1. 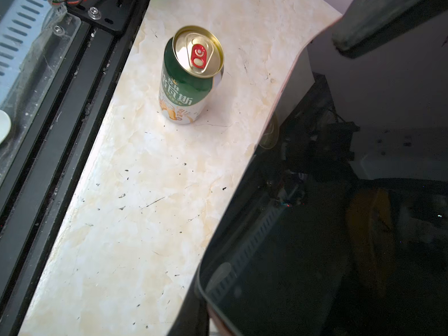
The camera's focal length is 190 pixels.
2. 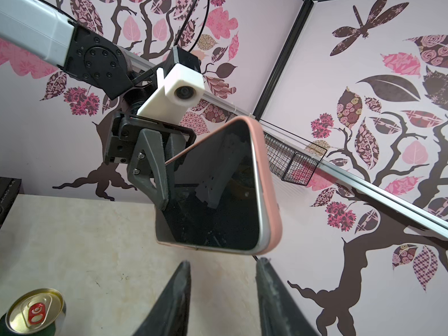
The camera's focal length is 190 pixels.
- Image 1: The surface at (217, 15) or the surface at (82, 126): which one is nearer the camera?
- I'd say the surface at (82, 126).
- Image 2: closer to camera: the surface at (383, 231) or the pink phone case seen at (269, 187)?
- The pink phone case seen at (269, 187).
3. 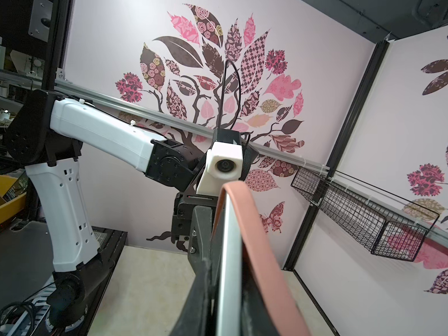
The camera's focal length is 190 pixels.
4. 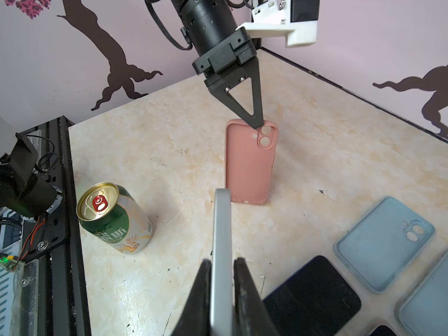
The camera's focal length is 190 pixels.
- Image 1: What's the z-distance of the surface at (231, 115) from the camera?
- About 32.7 cm from the camera.
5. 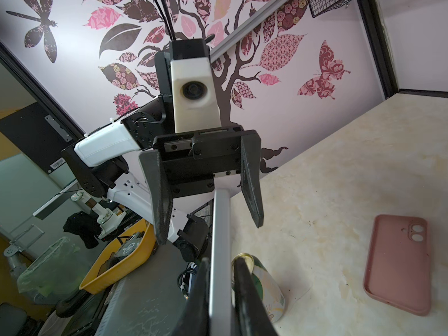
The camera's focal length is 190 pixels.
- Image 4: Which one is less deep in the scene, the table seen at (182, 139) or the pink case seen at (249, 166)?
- That's the pink case.
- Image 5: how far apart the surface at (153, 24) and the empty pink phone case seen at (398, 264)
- My estimate is 80.8 cm.
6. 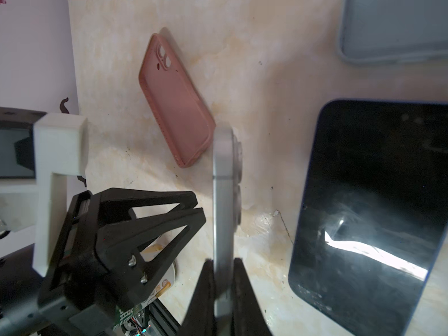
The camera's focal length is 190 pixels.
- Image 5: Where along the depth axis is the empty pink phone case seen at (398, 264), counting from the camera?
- I'd estimate 31.6 cm.
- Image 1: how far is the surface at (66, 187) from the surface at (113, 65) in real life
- Close to 16.5 cm.
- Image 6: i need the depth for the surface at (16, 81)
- It's 47.2 cm away.
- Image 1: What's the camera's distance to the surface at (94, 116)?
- The depth is 25.0 cm.
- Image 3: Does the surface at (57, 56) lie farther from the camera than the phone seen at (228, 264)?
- Yes
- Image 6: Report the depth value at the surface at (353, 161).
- 12.2 cm.
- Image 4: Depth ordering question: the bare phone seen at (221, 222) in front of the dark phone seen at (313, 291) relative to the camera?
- Yes
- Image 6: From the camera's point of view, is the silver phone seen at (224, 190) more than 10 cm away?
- No
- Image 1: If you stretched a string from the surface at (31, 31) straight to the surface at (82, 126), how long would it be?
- Roughly 12.3 cm.
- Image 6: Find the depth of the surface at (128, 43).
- Somewhere near 29.9 cm.
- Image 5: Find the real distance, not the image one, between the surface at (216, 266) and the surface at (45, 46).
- About 86.3 cm.
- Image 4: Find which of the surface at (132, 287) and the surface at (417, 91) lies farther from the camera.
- The surface at (417, 91) is the farther one.
